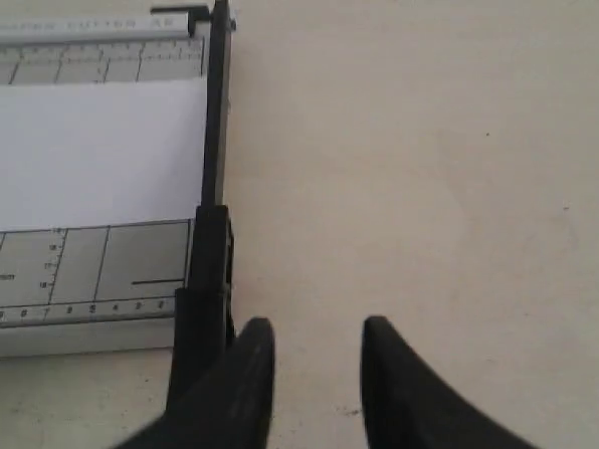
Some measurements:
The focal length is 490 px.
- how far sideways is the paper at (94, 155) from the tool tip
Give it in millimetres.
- To be in line with the paper at (94, 155), the fingertips should slide 119 mm left.
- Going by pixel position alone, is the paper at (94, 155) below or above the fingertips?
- In the camera image, the paper at (94, 155) is above the fingertips.
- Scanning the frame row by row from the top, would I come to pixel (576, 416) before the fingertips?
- No.
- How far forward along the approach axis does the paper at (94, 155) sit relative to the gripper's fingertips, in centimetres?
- Looking down the gripper's axis, the fingertips are behind the paper at (94, 155) by 16.3 cm.
